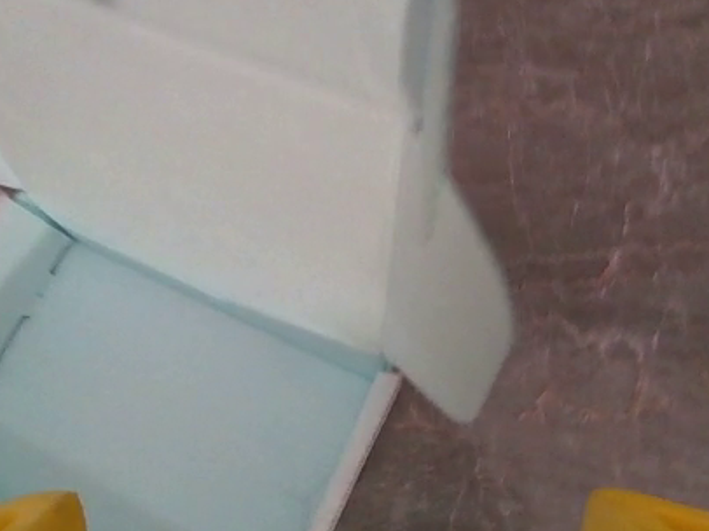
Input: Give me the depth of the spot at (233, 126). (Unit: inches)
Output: It's 5.9 in away.
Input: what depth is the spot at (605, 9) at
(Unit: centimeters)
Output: The camera is 27.8 cm from the spot at (605, 9).
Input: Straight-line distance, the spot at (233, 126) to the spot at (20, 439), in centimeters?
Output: It's about 17.4 cm.
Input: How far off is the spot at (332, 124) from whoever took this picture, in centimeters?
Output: It's roughly 13.5 cm from the lens.
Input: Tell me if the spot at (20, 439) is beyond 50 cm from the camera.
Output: No.
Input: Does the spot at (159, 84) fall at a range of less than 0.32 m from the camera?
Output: Yes.
